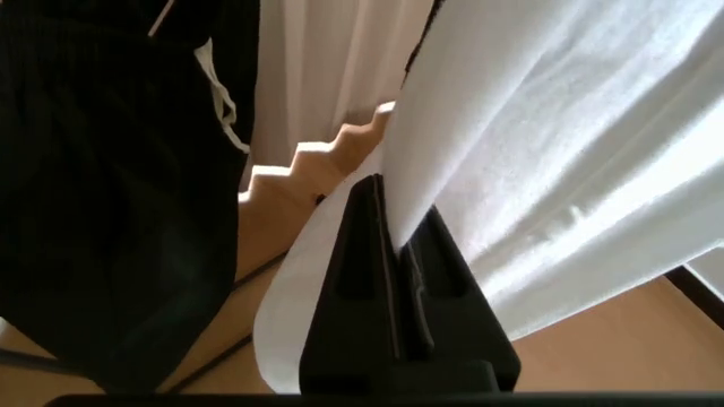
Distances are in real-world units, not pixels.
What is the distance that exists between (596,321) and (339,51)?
50.12 inches

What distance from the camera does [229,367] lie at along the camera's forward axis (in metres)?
1.11

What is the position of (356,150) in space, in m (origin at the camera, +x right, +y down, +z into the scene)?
(-0.010, -0.224, 1.594)

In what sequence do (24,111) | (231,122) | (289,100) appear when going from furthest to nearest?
1. (289,100)
2. (231,122)
3. (24,111)

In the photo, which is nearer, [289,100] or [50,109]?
[50,109]

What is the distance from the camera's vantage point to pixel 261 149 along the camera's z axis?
1293mm

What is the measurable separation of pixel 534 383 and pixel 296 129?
45.70 inches

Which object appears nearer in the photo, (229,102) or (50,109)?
(50,109)

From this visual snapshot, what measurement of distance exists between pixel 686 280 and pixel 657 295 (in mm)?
122

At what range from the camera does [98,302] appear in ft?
0.92

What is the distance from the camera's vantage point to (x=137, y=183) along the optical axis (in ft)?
0.93

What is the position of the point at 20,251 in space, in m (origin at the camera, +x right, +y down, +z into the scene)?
(-0.197, 0.029, 0.213)

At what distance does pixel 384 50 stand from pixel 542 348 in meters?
1.12

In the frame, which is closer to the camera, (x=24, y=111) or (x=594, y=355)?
(x=24, y=111)

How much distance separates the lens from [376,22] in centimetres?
104.6

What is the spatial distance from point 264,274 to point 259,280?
1.07 inches

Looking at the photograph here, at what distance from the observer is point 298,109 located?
1214 millimetres

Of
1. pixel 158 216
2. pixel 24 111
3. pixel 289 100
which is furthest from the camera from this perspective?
pixel 289 100

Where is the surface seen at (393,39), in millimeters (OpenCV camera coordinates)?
(105, -510, 1144)

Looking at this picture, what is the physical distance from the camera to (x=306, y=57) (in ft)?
3.39

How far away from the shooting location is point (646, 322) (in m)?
1.32

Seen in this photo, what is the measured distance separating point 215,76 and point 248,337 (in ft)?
3.22

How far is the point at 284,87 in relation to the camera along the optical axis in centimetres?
109.8
